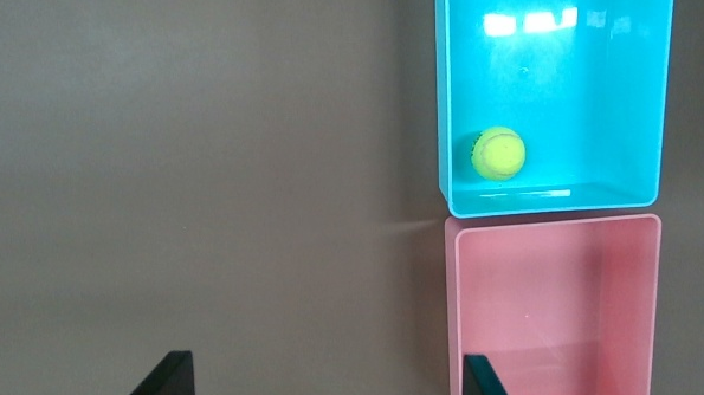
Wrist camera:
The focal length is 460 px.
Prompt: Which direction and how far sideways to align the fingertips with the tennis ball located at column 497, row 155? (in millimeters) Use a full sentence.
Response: The lateral offset of the tennis ball located at column 497, row 155 from the gripper fingertips is 174 millimeters to the right.

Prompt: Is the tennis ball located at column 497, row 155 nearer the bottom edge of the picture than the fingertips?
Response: No.

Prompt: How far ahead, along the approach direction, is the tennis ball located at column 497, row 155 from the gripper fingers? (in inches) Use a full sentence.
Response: The forward offset of the tennis ball located at column 497, row 155 from the gripper's fingertips along the gripper's pointing direction is 15.3 inches.

